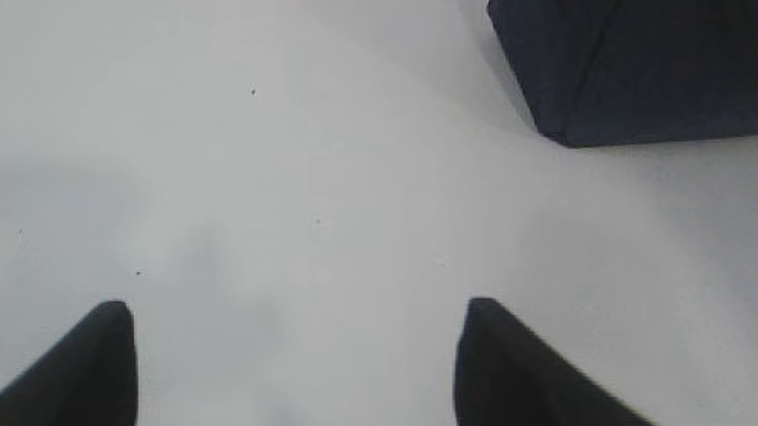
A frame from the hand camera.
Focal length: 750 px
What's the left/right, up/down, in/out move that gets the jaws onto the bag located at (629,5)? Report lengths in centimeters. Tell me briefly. About 16.6 centimeters to the right, 0.9 centimeters up and 27.2 centimeters forward.
